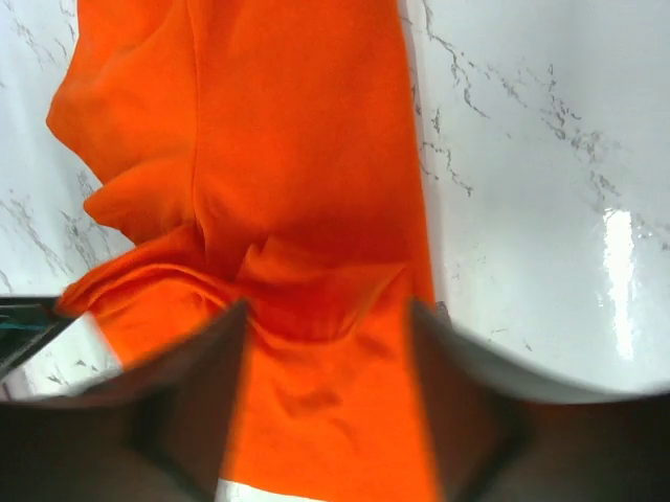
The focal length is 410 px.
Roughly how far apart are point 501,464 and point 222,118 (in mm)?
194

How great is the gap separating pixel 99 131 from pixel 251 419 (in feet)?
0.69

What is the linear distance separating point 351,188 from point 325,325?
0.229 ft

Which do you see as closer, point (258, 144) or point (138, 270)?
point (258, 144)

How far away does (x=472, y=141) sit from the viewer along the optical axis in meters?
0.18

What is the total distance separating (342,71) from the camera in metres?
0.18

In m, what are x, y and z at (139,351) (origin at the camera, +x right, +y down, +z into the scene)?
(-0.129, 0.067, 0.272)

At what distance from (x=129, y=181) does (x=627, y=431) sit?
262 mm

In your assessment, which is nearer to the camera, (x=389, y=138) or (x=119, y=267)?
(x=389, y=138)

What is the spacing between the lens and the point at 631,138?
151 millimetres

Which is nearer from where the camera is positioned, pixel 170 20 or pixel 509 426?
pixel 509 426

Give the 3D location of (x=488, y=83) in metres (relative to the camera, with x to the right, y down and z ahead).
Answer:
(0.064, -0.070, 0.167)

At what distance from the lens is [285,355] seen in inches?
8.60

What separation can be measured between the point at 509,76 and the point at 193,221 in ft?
0.56

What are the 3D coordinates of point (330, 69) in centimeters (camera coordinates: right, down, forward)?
(-0.1, -8.2, 18.3)

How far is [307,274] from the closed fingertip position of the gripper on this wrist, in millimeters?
59

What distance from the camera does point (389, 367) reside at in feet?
0.65

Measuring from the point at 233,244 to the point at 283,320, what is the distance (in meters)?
0.05

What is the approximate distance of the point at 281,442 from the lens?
0.24m

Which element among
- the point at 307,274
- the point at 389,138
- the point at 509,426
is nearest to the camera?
the point at 509,426

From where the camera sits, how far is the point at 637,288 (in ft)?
0.54

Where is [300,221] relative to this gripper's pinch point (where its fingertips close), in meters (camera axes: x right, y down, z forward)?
(-0.014, -0.036, 0.059)

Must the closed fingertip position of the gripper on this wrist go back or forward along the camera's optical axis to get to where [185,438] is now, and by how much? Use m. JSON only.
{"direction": "back", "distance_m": 0.069}

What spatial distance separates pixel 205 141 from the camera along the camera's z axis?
213mm

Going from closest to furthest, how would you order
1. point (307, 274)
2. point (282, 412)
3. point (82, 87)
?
point (307, 274) < point (282, 412) < point (82, 87)

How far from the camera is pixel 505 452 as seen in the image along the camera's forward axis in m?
0.06

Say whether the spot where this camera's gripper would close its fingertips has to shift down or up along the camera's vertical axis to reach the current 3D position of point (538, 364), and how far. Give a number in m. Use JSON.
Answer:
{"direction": "down", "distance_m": 0.032}
